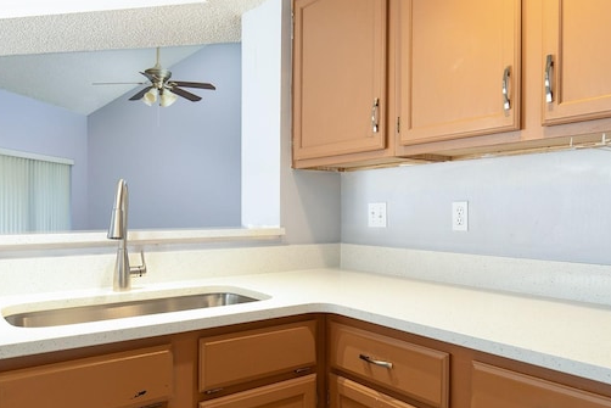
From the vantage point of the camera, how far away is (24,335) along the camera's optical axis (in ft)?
3.52

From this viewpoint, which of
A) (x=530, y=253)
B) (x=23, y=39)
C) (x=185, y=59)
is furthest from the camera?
(x=185, y=59)

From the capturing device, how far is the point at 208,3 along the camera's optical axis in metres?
2.11

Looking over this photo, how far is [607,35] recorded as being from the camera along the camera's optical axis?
1167 millimetres

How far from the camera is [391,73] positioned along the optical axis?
1700 mm

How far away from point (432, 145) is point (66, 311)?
1256mm

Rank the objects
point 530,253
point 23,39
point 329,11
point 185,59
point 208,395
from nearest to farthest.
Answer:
point 208,395, point 530,253, point 329,11, point 23,39, point 185,59

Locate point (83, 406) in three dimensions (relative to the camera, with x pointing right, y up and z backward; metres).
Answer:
(-0.50, -0.45, -1.10)

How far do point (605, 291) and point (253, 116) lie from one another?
1.51 m

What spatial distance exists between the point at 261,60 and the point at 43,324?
1372 mm

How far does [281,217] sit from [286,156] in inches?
10.2

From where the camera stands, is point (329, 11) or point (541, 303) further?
point (329, 11)

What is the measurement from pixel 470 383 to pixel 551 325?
24 centimetres

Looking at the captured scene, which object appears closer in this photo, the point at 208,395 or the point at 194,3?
the point at 208,395

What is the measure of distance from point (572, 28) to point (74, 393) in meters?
1.44

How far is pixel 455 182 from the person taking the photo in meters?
1.81

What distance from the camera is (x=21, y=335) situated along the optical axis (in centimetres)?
107

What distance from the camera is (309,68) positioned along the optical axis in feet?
6.61

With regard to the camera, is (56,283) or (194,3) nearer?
(56,283)

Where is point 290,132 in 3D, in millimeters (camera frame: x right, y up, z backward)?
(-65, 303, -2115)

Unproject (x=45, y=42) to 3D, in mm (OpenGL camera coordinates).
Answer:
(-1302, 811, -2497)

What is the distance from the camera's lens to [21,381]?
1.03 m

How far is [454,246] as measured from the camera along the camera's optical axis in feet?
5.92
